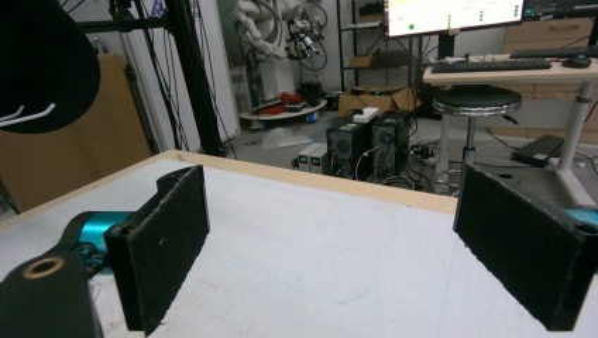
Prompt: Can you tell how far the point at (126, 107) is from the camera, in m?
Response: 1.672

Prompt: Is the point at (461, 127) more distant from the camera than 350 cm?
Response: No

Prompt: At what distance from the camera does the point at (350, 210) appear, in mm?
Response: 455

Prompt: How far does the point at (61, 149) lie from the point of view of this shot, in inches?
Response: 56.7

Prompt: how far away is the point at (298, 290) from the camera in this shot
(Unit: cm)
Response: 32.8

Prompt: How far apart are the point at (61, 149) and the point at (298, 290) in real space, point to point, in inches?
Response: 62.8

